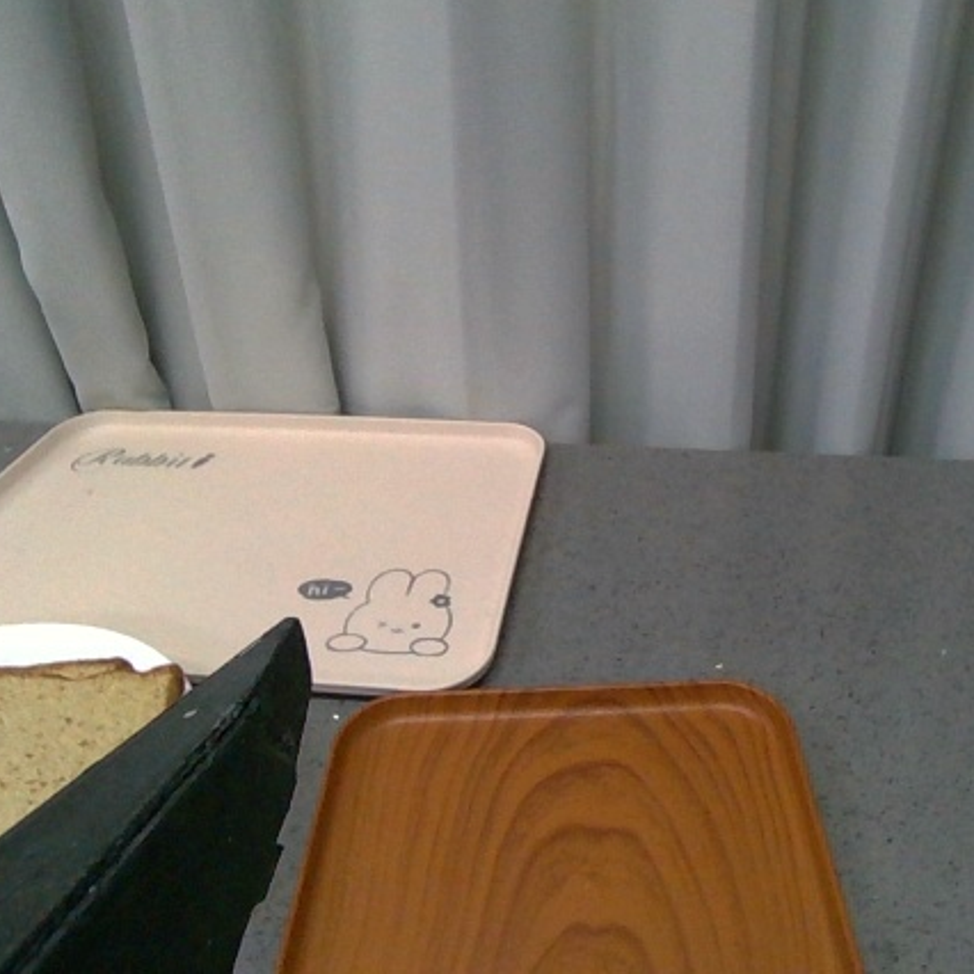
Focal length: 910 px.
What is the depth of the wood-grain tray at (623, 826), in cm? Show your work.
True size ≈ 21.9 cm
Edge pixels: (314, 827), (819, 827)
Apparent size = 819 - 314 = 505 px
Depth = focal length × true size / apparent size = 910 × 21.9 / 505 = 39.5 cm
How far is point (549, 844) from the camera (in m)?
0.39
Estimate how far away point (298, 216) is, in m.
0.61
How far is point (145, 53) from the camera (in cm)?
53.4
